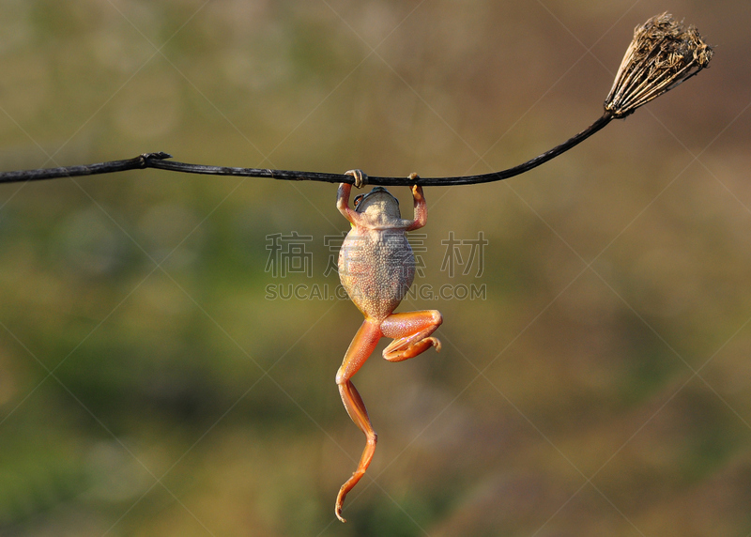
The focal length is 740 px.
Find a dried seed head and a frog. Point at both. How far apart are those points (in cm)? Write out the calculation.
Dried seed head: pixel (656, 63), depth ≈ 21.0 cm
Frog: pixel (379, 297), depth ≈ 21.8 cm
Gap across the image ≈ 10.3 cm
Depth gap = 21.8 - 21.0 = 0.8 cm
Straight-line distance = √(gap across the image² + depth gap²) = √(10.3² + 0.8²) = 10.3 cm
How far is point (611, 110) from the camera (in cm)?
21.3
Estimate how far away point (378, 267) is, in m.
0.22
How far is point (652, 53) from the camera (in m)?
0.21
